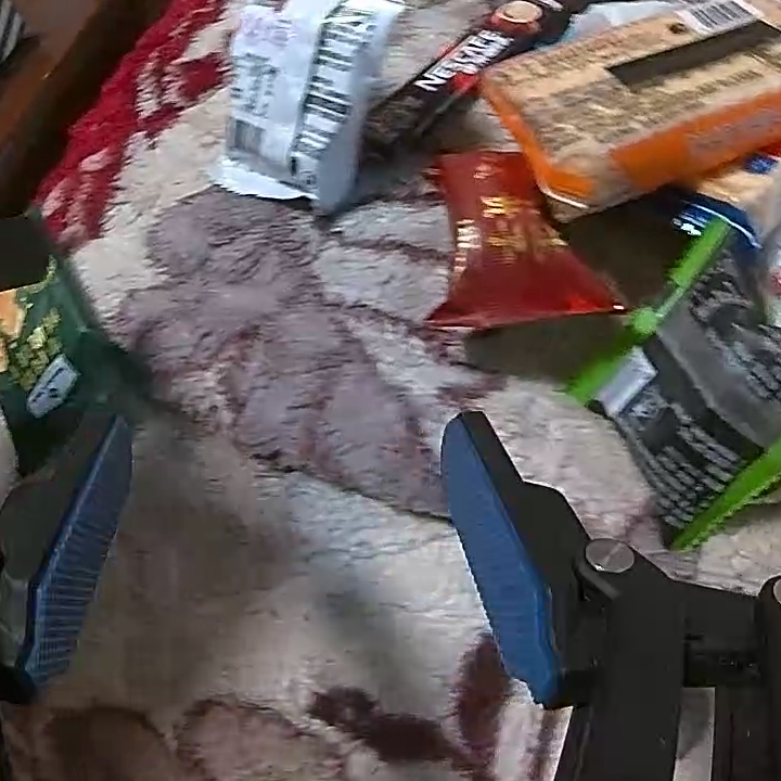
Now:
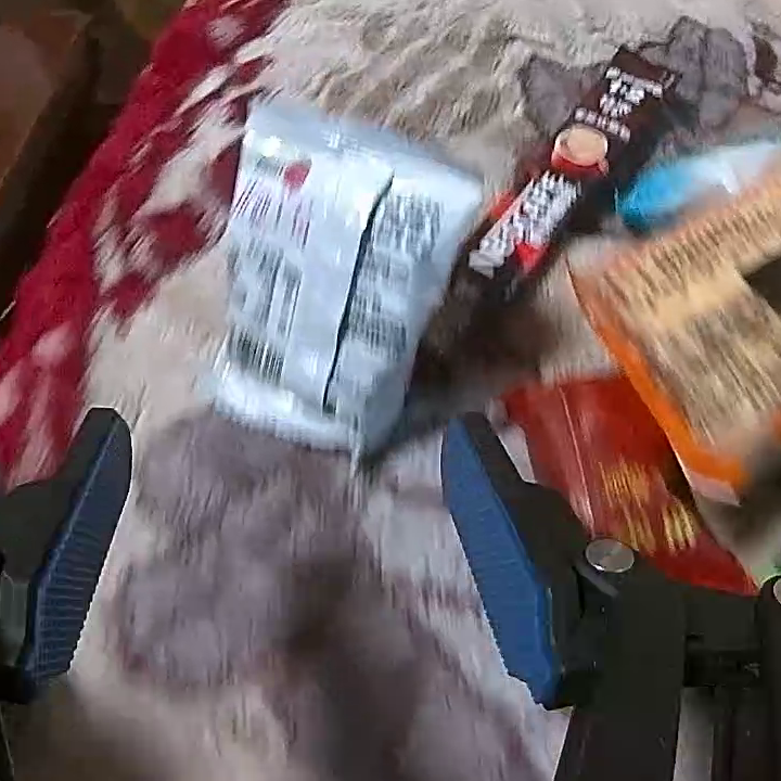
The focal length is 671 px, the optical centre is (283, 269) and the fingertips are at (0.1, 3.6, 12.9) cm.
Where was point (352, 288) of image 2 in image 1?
[312, 77]
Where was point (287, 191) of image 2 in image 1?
[273, 15]
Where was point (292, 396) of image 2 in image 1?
[267, 164]
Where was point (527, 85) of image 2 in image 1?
out of view
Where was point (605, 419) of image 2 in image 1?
[496, 170]
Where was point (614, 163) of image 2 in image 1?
[545, 26]
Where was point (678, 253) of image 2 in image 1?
[560, 57]
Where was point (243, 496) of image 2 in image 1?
[225, 245]
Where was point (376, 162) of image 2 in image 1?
out of view
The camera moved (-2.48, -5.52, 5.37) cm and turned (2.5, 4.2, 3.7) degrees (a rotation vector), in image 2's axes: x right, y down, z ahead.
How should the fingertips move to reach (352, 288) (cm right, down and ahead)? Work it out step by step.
Same point in image 1: (312, 77)
Lens distortion: small
Corrected for the turn = (312, 77) rotated by (-2.5, -4.2, -3.7) degrees = (251, 108)
Parallax in y = 108 - 288 = -180 px
Pixels from centre = 108 - 269 = -161 px
Depth = (focal length * move down - pixels from centre * move ahead) / parallax = (671 * (-5.52) - (-161) * 5.37) / (-180) = (-3703.92 - (-864.57)) / (-180) = -2839.35 / (-180) = 15.8 cm
Right of the camera = (x - centre x) * depth / focal length = (352 - 283) * 15.8 / 671 = 1.6 cm
Down from the camera = (y - centre y) * depth / focal length = (288 - 269) * 15.8 / 671 = 0.4 cm
From the fingertips = (right, down, depth) - fingertips = (1.6, 0.4, 15.8) - (0.1, 3.6, 12.9) = (1.5, -3.2, 2.9) cm
Would closing now pinch that exact spot? no
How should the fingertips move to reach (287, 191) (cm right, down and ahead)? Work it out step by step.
Same point in image 1: (273, 15)
Lens distortion: too large to triangulate
Depth: about 15.7 cm
Right of the camera = (x - centre x) * depth / focal length = (287 - 283) * 15.7 / 671 = 0.1 cm
Down from the camera = (y - centre y) * depth / focal length = (191 - 269) * 15.7 / 671 = -1.8 cm
From the fingertips = (right, down, depth) - fingertips = (0.1, -1.8, 15.7) - (0.1, 3.6, 12.9) = (0.0, -5.4, 2.8) cm
Would closing now pinch that exact spot? no
